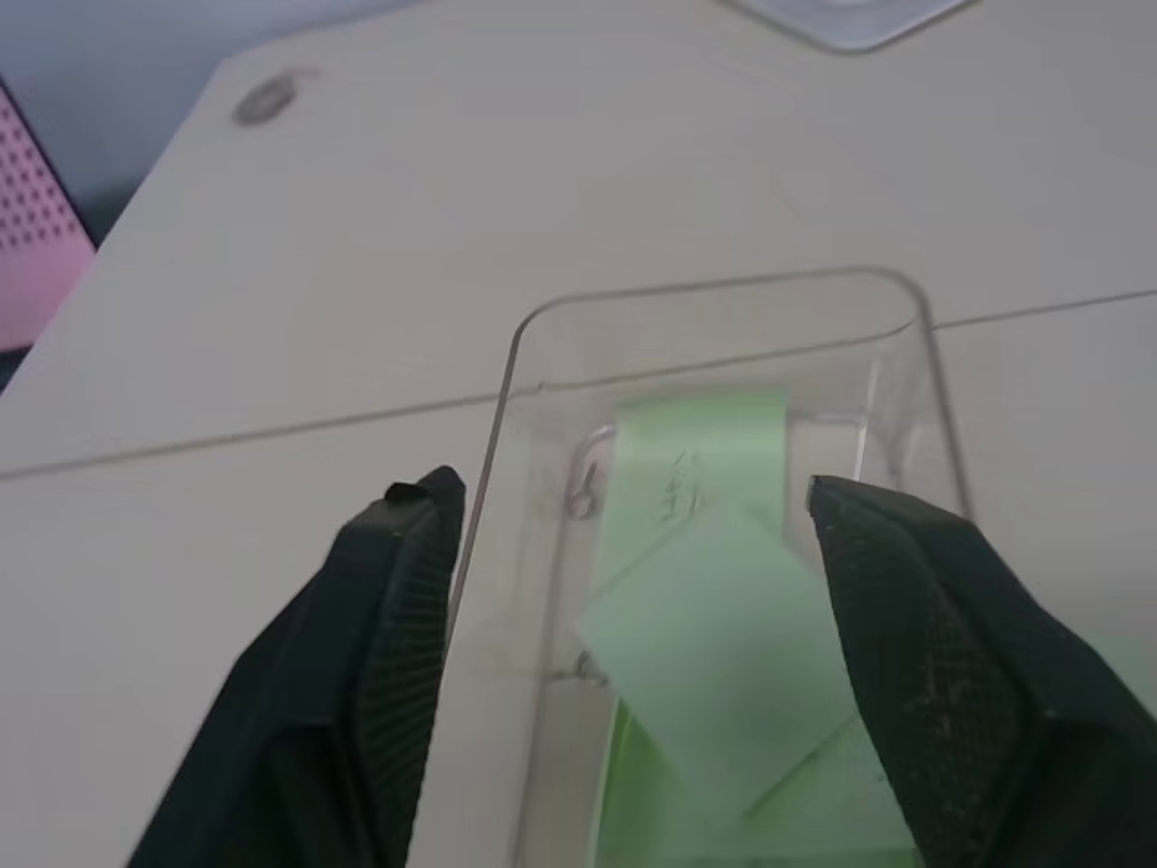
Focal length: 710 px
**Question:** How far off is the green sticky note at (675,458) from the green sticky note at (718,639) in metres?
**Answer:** 0.058 metres

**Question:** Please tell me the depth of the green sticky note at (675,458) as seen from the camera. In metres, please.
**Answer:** 0.208 metres

